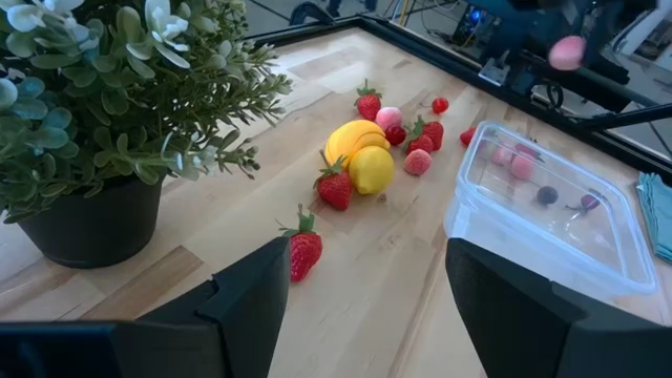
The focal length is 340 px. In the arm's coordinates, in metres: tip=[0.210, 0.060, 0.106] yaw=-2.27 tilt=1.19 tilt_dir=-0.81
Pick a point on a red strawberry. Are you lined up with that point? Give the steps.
Red strawberry: at (307, 261)
Going straight down, the gripper lands at: (300, 375)
Error right in the image ≈ -0.003 m
Error up in the image ≈ 0.068 m
Image right, in the arm's axes = (cos(yaw), sin(yaw)) = (cos(-2.27), sin(-2.27)) = (-0.644, -0.765)
Image up, in the arm's axes = (-sin(yaw), cos(yaw)) = (0.765, -0.644)
Move = error right * image right + error up * image up = -0.003 * (-0.644, -0.765) + 0.068 * (0.765, -0.644) = (0.054, -0.041) m
Target = tip + move = (0.210, 0.060) + (0.054, -0.041) = (0.264, 0.019) m
Distance to move = sqrt(0.054^2 + (-0.041)^2) = 0.068 m
Lined up (within 0.02 m)? 0.068 >= 0.02, so no
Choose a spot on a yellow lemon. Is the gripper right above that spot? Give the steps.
Yellow lemon: at (372, 164)
Going straight down, the gripper lands at: (300, 375)
Error right in the image ≈ 0.047 m
Error up in the image ≈ 0.178 m
Image right, in the arm's axes = (cos(yaw), sin(yaw)) = (cos(-2.27), sin(-2.27)) = (-0.644, -0.765)
Image up, in the arm's axes = (-sin(yaw), cos(yaw)) = (0.765, -0.644)
Move = error right * image right + error up * image up = 0.047 * (-0.644, -0.765) + 0.178 * (0.765, -0.644) = (0.106, -0.151) m
Target = tip + move = (0.210, 0.060) + (0.106, -0.151) = (0.316, -0.091) m
Distance to move = sqrt(0.106^2 + (-0.151)^2) = 0.184 m
Lined up (within 0.02 m)? 0.184 >= 0.02, so no
